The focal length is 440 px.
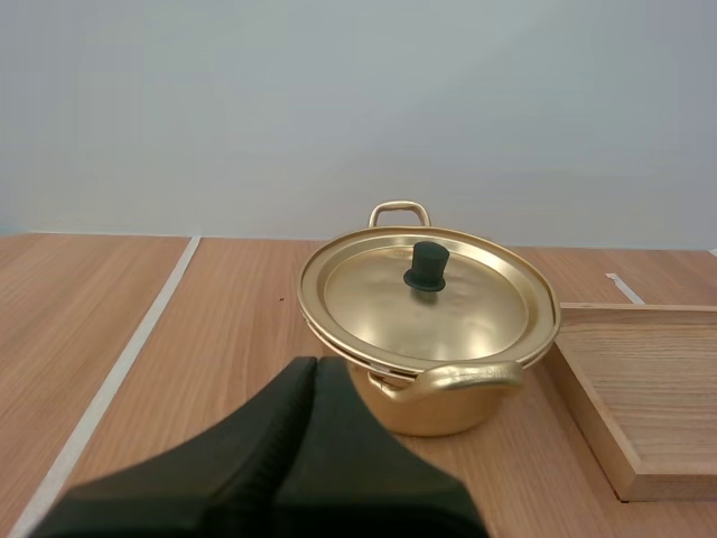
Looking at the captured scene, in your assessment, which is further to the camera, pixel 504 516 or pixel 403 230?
pixel 403 230

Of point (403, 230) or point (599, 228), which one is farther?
point (599, 228)

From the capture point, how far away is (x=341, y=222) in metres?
0.483

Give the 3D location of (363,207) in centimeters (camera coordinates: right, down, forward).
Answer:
(-0.3, -6.5, 47.5)

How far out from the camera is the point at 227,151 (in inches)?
17.13

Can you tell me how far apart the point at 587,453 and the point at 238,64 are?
1.350ft

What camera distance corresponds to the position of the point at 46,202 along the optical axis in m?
0.452

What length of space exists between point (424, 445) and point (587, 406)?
4.28 inches

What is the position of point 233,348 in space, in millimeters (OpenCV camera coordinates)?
(-102, 61, 333)

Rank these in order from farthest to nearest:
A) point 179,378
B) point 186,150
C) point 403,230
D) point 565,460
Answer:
point 186,150
point 403,230
point 179,378
point 565,460

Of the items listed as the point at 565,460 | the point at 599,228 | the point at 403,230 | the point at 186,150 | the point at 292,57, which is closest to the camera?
the point at 565,460

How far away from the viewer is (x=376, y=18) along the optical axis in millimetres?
378

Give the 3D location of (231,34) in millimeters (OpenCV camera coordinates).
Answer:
(-118, -205, 379)

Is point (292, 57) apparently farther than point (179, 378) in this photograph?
Yes

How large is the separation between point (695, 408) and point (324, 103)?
15.17 inches

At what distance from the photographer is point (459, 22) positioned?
15.06 inches

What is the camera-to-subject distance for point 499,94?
0.418 meters

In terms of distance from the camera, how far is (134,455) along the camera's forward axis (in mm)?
248

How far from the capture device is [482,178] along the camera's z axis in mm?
463

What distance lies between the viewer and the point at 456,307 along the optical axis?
0.870 ft

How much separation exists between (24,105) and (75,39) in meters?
0.086

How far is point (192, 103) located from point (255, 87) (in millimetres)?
63

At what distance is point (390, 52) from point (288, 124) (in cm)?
11.7
